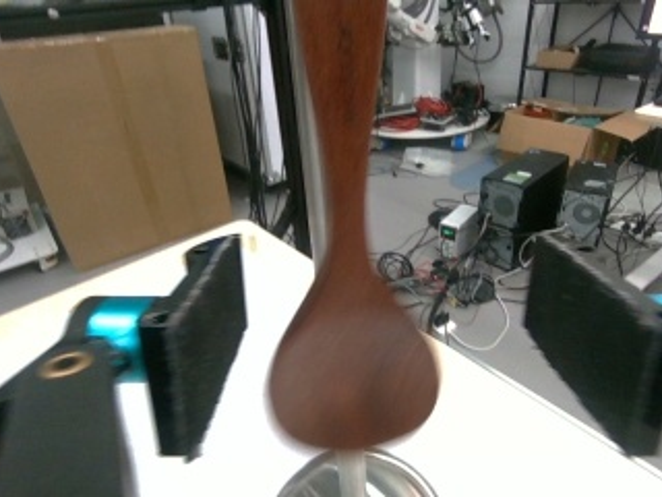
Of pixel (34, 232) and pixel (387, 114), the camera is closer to pixel (34, 232).
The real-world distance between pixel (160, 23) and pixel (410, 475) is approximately 2.22 meters.
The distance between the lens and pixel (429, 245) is 1.96 meters.
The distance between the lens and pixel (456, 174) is 2.59 meters.
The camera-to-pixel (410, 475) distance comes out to 0.38 meters.
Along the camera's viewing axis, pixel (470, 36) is 2.80 meters out.
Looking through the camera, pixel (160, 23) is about 2.04 meters away.
